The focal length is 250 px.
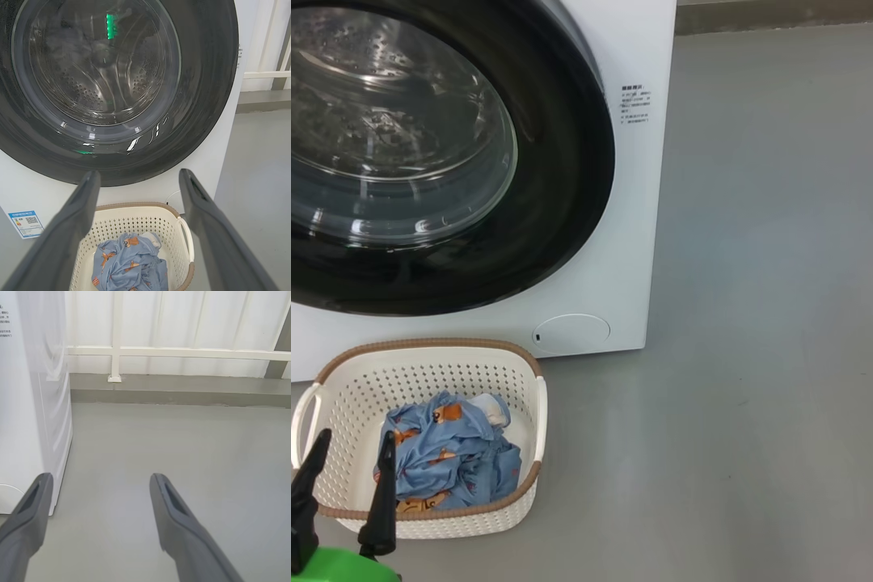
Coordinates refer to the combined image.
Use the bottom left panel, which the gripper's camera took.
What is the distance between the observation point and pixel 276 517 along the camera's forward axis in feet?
2.384

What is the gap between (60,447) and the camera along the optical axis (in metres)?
0.653

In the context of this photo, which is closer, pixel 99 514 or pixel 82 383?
pixel 99 514

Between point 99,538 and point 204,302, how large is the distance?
1.077 m

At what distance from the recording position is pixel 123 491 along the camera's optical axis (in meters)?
0.734

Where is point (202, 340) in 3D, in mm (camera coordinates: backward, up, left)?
(-1274, 461, -265)

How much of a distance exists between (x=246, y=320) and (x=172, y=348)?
34.6 cm

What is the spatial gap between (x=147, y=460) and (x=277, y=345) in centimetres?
93.9

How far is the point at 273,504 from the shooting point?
764mm

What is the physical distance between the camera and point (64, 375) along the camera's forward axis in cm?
64.1

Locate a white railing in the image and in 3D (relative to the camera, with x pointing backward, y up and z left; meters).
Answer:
[224,354], at (-1.278, 0.391, -0.365)

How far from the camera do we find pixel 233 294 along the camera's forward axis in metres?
1.176

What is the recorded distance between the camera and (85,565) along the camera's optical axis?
525 mm

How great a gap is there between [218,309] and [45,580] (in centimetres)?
125.4

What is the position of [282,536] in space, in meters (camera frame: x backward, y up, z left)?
(-0.675, -0.244, -0.330)

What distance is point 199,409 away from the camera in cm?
125.9

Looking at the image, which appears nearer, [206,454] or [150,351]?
[206,454]

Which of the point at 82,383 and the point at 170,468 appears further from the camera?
the point at 82,383
